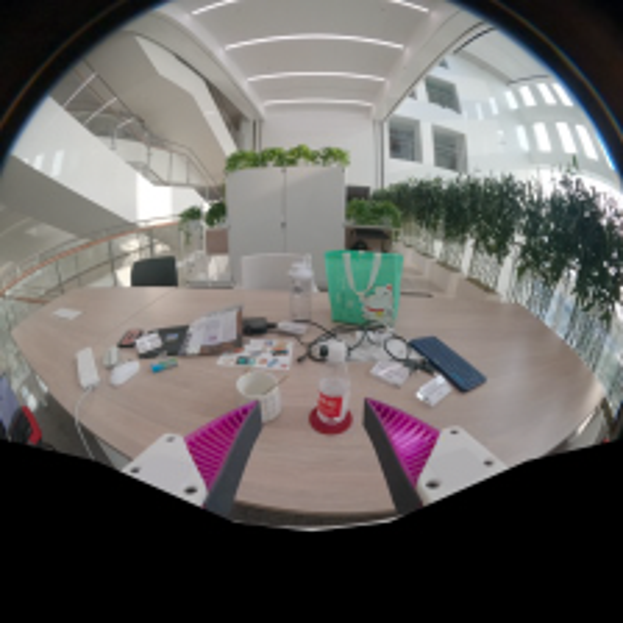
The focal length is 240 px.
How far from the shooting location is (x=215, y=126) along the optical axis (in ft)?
14.48

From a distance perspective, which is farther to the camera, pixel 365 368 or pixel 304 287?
pixel 304 287

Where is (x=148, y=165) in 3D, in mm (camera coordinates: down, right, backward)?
(-2923, -3318, -3334)

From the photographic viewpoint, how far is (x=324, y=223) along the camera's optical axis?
115.40 inches

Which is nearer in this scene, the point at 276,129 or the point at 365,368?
the point at 365,368

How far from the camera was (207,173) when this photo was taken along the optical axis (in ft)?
16.84

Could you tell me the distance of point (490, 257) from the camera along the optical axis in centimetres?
238.2

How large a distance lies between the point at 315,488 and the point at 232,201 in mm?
3198

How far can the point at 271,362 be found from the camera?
649mm

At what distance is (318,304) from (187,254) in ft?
10.14

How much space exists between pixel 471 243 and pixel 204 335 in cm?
342.4

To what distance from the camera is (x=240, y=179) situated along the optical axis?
2707mm

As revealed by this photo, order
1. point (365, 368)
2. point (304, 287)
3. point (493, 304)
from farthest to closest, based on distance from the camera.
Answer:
1. point (493, 304)
2. point (304, 287)
3. point (365, 368)

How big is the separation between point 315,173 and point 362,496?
3131 millimetres

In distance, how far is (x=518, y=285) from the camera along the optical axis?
6.425 ft

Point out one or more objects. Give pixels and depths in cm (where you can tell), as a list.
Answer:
- round wooden table (168, 424): 40.8 cm
- laptop (204, 332): 75.9 cm
- clear bottle (332, 413)
- green bag (360, 285): 80.3 cm

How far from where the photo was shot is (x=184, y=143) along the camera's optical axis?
409.8 centimetres

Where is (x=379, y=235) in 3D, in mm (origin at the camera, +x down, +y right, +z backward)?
(-1044, 925, -3183)
